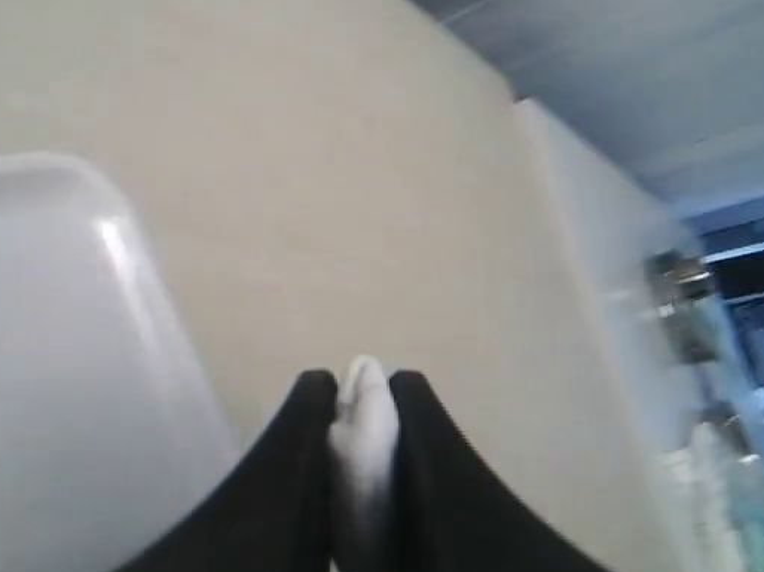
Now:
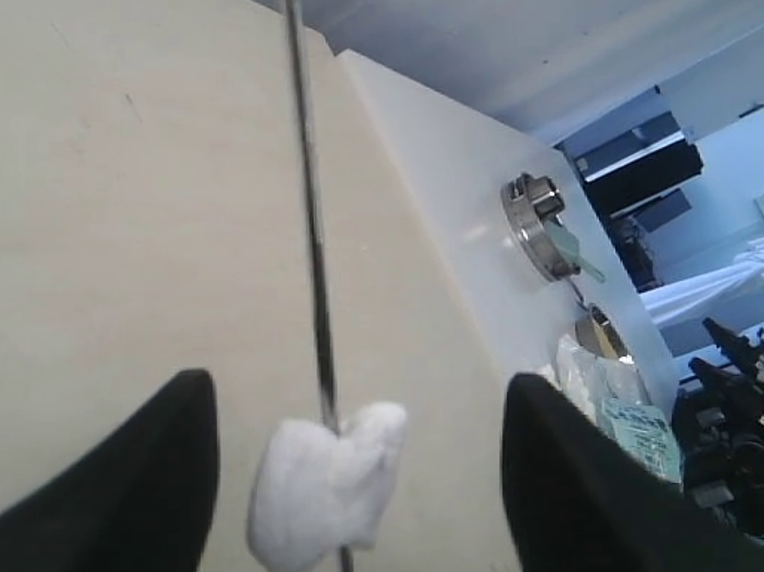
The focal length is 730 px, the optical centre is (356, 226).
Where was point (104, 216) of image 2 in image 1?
[345, 227]
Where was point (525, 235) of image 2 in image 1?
[666, 311]
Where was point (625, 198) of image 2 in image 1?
[738, 288]
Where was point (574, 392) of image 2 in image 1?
[708, 482]
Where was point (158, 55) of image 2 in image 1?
[387, 82]
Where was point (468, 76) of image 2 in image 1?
[623, 139]
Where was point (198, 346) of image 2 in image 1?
[406, 366]
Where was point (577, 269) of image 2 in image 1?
[714, 358]
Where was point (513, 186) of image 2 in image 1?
[661, 260]
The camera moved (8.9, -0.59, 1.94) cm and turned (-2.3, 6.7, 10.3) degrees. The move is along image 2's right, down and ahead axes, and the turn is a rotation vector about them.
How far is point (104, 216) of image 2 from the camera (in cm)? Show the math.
Match in image 1: (345, 227)
Lens distortion: small
With the camera's turn undone = (345, 227) rotated by (2.3, -6.7, -10.3) degrees = (257, 207)
Shift in x = 257 - 104 = 153 px
Pixels from centre = 257 - 356 = -99 px
Depth = (focal length * move right - pixels from centre * move ahead) / shift = (730 * 8.9 - (-99) * 1.94) / 153 = (6497 - (-192.06)) / 153 = 6689.06 / 153 = 43.7 cm
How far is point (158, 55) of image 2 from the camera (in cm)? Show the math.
Match in image 1: (387, 82)
Lens distortion: small
With the camera's turn undone = (387, 82) rotated by (2.3, -6.7, -10.3) degrees = (273, 55)
Shift in x = 273 - 158 = 115 px
Pixels from centre = 273 - 356 = -83 px
Depth = (focal length * move right - pixels from centre * move ahead) / shift = (730 * 8.9 - (-83) * 1.94) / 115 = (6497 - (-161.02)) / 115 = 6658.02 / 115 = 57.9 cm
